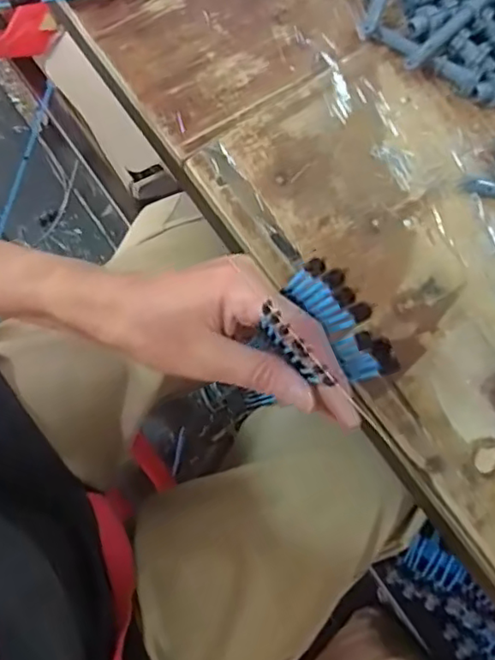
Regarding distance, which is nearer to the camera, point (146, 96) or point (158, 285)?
point (158, 285)

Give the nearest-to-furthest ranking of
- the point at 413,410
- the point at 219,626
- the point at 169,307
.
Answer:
the point at 169,307 → the point at 413,410 → the point at 219,626

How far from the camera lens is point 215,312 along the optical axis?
29.1 cm

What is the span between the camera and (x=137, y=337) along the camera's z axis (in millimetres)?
301

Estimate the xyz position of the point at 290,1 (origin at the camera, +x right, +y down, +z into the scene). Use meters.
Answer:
(0.034, -0.255, 0.436)

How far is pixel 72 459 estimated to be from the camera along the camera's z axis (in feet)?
1.68

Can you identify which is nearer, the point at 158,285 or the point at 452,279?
the point at 158,285

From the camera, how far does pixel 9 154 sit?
123.2 centimetres

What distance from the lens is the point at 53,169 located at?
48.24 inches

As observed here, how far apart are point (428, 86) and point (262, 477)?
0.33m

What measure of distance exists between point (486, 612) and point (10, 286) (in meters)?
0.84

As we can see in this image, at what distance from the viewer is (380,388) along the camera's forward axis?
0.40 meters

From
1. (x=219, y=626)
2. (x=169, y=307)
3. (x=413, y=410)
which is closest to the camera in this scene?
(x=169, y=307)

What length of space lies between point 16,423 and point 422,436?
0.31m

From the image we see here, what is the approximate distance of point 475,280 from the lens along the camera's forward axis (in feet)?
1.37

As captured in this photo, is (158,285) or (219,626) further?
(219,626)

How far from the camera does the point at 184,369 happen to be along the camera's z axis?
0.30 meters

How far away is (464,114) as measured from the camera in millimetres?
438

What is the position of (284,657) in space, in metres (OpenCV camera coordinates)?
(0.029, 0.254, 0.506)

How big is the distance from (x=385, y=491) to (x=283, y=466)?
7.9 centimetres

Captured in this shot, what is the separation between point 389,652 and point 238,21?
3.239 feet

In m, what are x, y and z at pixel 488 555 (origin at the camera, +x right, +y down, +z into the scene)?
(0.150, 0.138, 0.396)

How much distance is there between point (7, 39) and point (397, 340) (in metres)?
0.85
